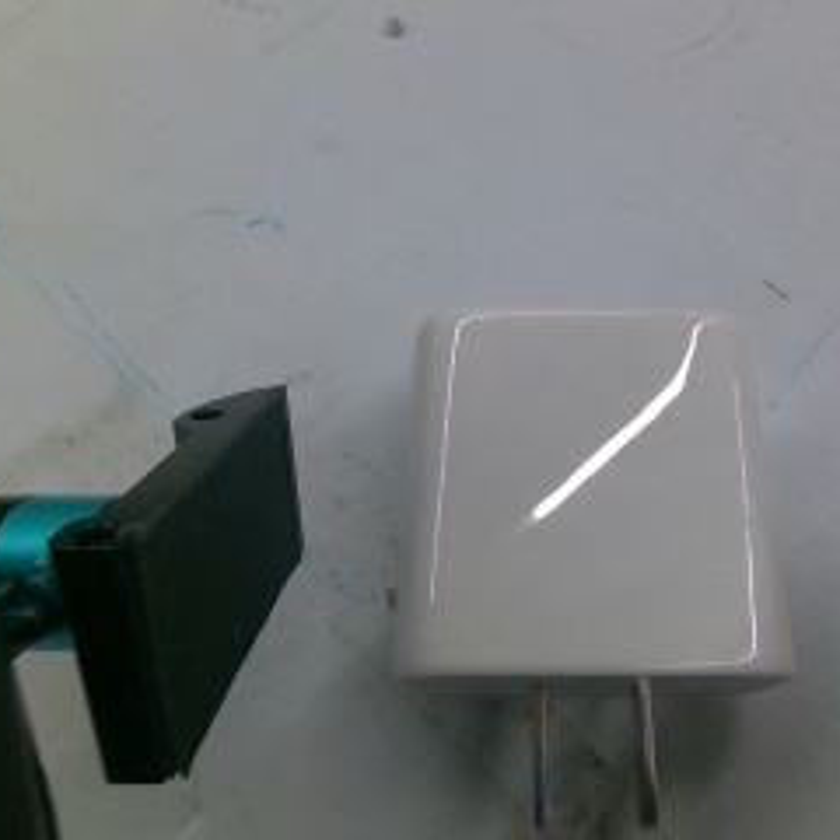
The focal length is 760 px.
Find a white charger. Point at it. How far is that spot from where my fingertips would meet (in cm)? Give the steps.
Where the fingertips would meet: pixel (590, 470), depth ≈ 11.4 cm
White charger: pixel (589, 575), depth ≈ 8.8 cm
Forward = object depth - fingertip depth = 8.8 - 11.4 = -2.6 cm
Right of the fingertips ≈ -0.2 cm
Down from the fingertips ≈ 1.1 cm
Distance = sqrt(forward^2 + right^2 + down^2) = sqrt((-2.6)^2 + (-0.2)^2 + 1.1^2) = 2.8 cm
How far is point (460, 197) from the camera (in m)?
0.148
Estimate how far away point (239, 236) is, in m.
0.143
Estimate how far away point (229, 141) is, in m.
0.153
